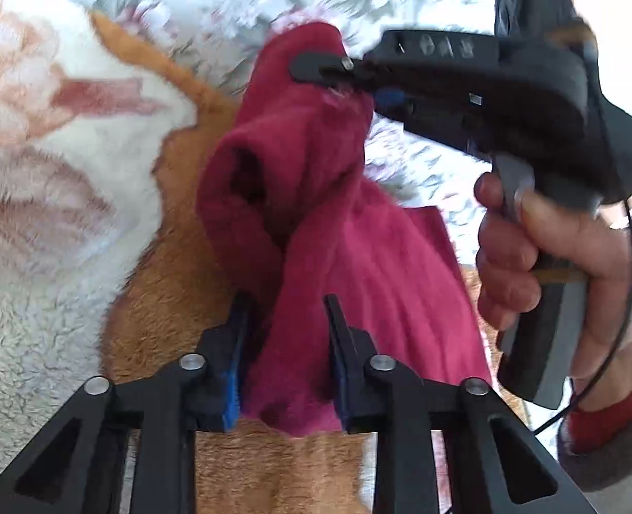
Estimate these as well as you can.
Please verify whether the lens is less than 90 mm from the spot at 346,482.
no
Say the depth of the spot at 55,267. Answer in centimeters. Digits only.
9.5
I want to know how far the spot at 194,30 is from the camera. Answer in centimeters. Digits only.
20.3
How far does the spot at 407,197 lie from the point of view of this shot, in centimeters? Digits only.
41.2
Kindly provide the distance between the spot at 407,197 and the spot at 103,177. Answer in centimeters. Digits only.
36.8
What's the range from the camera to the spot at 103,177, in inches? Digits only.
5.1
